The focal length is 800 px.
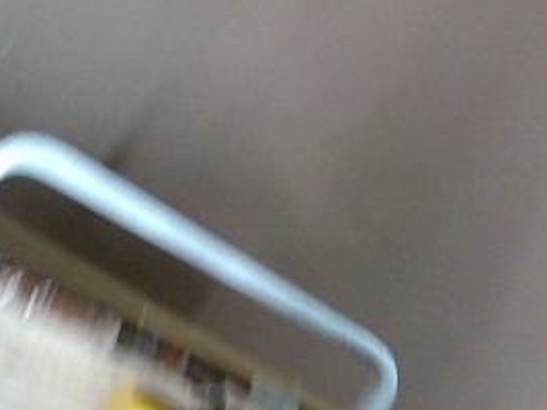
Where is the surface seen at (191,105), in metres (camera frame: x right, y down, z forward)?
(-0.042, -0.052, 0.420)

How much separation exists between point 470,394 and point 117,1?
299mm

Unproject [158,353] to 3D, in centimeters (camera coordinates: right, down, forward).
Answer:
(-3.6, 4.7, 25.6)

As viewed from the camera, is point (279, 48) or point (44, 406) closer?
point (44, 406)

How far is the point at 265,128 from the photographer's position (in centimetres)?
42.9

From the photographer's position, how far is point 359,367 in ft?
1.494

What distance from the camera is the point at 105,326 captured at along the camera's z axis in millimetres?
251

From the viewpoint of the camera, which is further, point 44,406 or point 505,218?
point 505,218

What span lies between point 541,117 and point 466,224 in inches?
3.08

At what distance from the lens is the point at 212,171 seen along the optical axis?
427 millimetres

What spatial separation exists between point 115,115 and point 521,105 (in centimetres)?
22.9

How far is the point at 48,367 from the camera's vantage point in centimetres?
30.3

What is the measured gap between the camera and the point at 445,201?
454mm

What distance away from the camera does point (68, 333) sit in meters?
0.249

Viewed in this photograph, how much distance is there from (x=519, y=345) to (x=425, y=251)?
3.47 inches

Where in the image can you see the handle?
(197,257)

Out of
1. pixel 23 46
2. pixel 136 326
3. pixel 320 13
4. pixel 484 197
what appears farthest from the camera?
pixel 484 197

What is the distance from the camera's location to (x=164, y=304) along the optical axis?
1.407 feet
